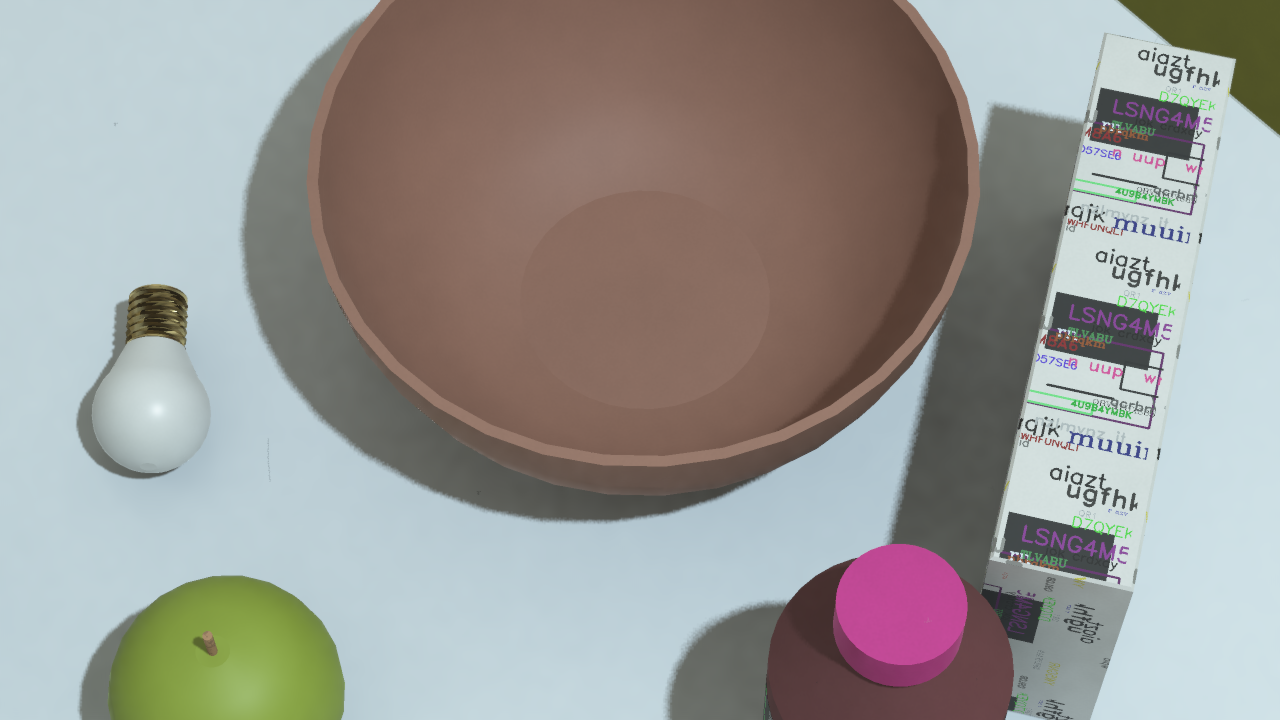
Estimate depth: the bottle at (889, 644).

68.6cm

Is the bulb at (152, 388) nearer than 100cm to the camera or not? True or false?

true

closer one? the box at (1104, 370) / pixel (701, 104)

the box at (1104, 370)

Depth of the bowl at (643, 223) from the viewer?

87.6cm

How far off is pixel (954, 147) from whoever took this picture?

81.5cm

